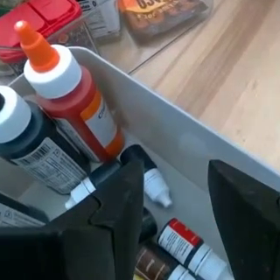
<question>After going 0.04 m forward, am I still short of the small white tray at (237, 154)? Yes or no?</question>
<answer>no</answer>
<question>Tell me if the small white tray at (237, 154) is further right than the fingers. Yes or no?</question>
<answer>yes</answer>
